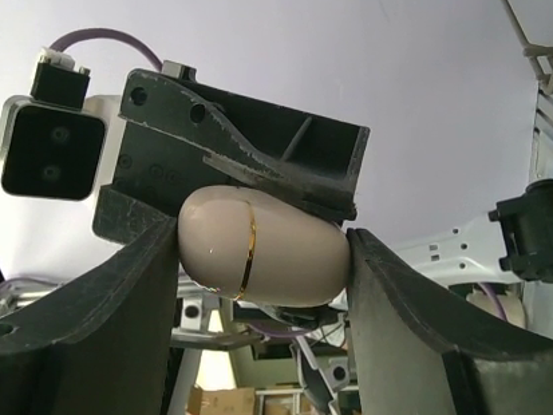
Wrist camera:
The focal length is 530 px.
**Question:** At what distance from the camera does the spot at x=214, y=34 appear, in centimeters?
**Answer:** 71.3 centimeters.

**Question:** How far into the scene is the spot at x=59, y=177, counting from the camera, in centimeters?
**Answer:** 23.7 centimeters.

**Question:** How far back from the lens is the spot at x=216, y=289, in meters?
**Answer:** 0.134 meters.

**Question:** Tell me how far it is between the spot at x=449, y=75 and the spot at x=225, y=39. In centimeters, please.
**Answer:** 31.8 centimeters.

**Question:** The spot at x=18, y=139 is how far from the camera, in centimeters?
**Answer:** 22.3 centimeters.

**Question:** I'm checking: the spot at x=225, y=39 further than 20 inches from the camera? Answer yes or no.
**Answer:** Yes.

